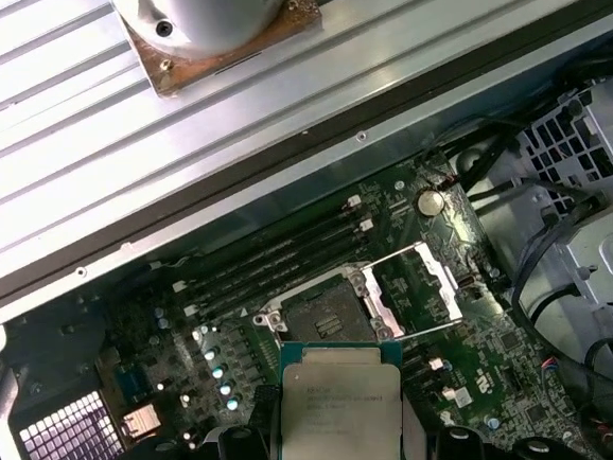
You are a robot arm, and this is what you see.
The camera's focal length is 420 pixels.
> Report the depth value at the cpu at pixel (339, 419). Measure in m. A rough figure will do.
0.15
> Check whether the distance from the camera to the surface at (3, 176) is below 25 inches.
Yes.
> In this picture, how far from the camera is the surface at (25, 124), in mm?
371
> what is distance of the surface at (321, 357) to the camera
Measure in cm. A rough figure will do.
15
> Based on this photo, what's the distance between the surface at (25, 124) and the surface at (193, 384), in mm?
268
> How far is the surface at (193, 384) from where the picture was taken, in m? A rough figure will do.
0.33
